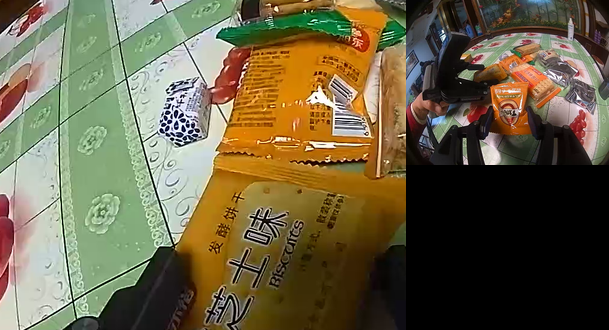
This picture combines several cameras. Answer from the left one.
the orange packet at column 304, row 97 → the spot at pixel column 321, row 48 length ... 2.7 centimeters
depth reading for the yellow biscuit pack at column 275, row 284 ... 11.0 centimeters
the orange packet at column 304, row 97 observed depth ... 14.3 centimeters
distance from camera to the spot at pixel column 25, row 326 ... 17.1 centimeters
